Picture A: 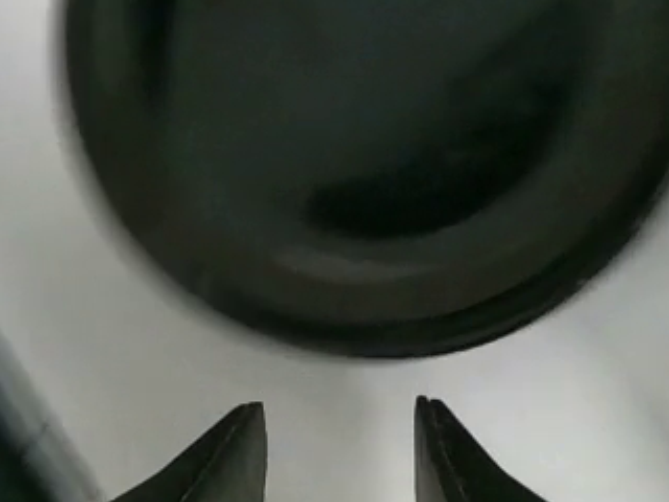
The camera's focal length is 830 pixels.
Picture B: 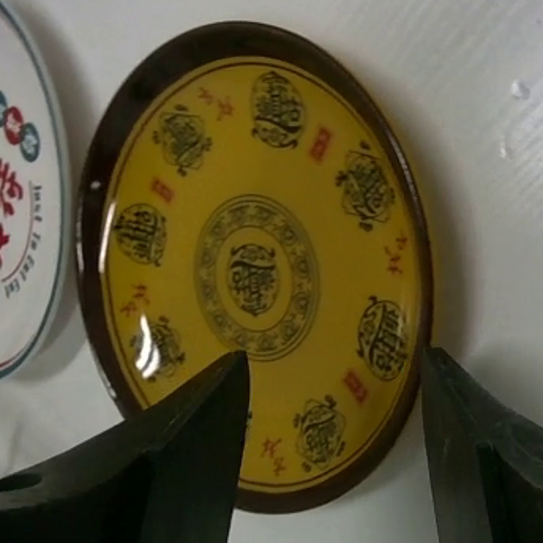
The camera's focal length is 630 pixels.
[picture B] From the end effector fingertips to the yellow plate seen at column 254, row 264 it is 0.063 m.
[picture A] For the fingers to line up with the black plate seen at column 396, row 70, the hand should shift 0.012 m right.
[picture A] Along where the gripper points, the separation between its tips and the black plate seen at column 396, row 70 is 0.085 m.
